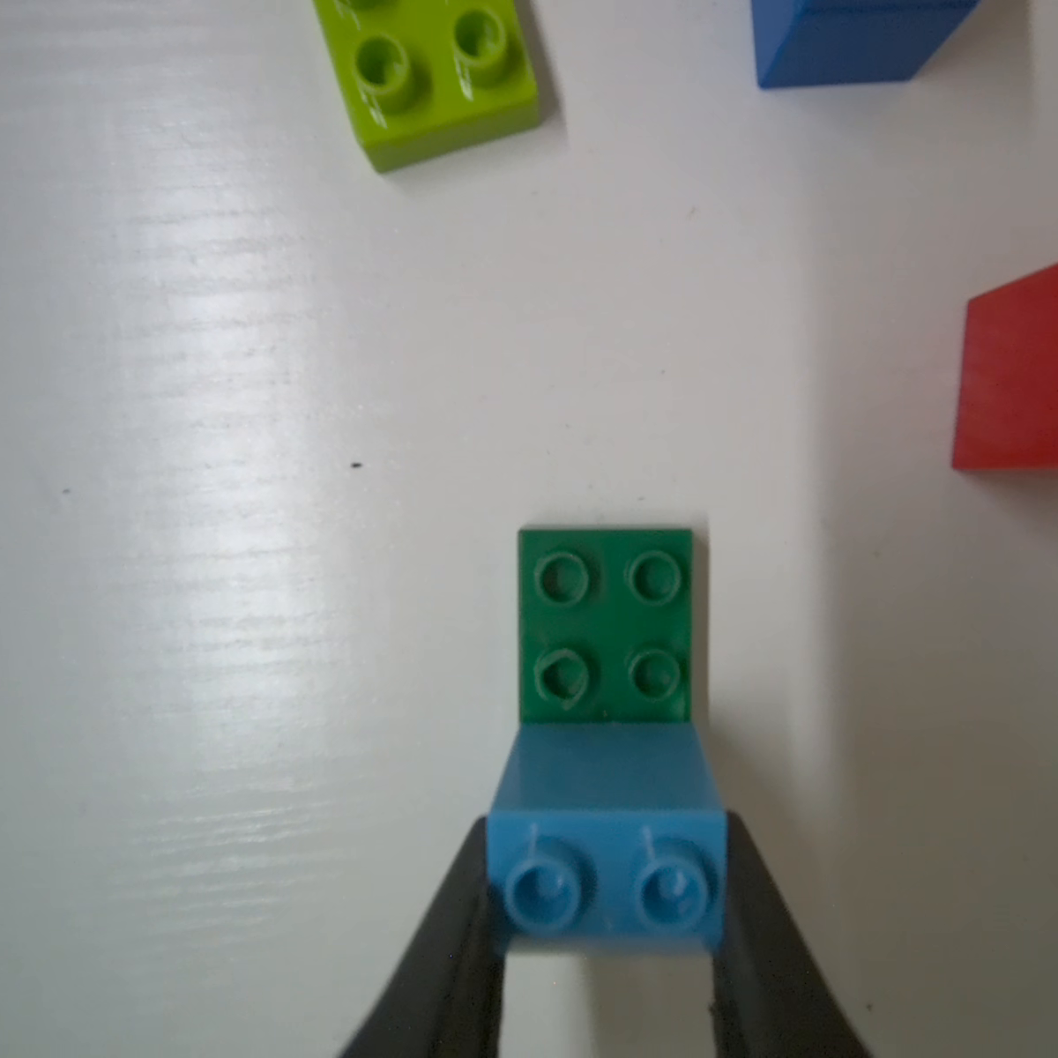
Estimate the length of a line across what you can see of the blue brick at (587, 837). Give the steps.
Physical size ≈ 3.0 cm
Edge pixels: (487, 837), (726, 837)
Apparent size = 726 − 487 = 239 px
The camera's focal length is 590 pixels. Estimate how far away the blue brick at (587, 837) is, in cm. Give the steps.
Depth = focal length × physical size / apparent size = 590 × 3.0 / 239 = 7.4 cm
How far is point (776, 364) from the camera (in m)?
0.11
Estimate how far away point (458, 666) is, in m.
0.11
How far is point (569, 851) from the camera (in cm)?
7.3
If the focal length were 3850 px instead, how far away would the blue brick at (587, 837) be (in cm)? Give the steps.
Depth = focal length × physical size / apparent size = 3850 × 3.0 / 239 = 48.3 cm
